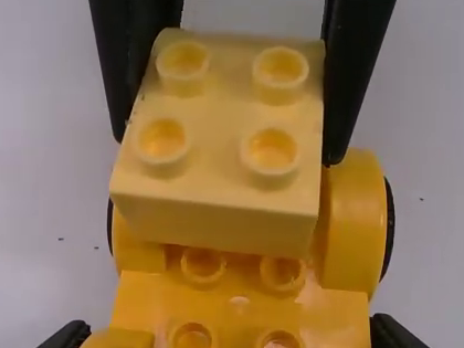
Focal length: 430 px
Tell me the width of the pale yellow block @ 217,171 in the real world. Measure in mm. approximately 32 mm
